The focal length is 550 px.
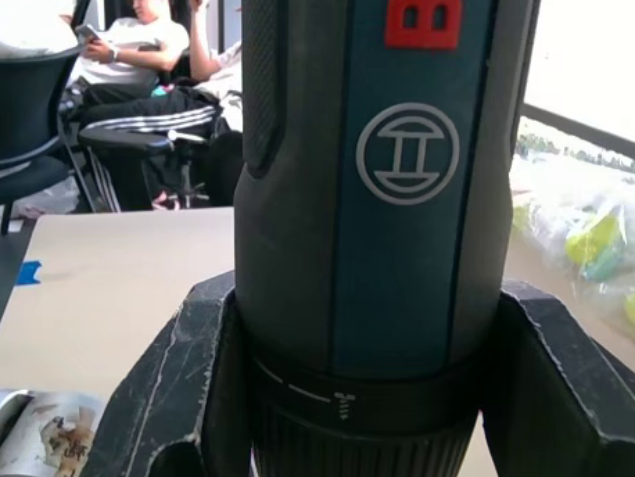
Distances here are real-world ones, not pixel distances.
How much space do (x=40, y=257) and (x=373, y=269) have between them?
21.49 inches

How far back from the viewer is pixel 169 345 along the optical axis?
7.0 cm

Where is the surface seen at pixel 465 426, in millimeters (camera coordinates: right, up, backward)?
(22, -28, -81)

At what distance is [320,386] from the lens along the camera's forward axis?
0.072m

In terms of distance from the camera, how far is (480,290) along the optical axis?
0.229ft

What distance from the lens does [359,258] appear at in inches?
2.51

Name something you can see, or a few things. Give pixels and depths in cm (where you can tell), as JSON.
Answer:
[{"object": "beige tabletop", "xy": [100, 271]}, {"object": "electric screwdriver", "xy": [383, 172], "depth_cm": 6.0}]

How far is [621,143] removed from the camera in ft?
2.871

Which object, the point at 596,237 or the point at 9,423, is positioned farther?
the point at 596,237

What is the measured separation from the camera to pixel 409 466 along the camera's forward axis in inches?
3.07

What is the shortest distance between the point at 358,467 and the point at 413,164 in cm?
4.4

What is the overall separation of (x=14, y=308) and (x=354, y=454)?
0.460m

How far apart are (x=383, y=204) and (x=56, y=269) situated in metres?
0.521

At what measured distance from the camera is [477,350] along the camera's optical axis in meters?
0.075

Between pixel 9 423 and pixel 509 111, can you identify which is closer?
pixel 509 111

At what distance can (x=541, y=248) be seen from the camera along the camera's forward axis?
592 millimetres

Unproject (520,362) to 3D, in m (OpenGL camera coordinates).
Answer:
(0.027, -0.016, -0.072)
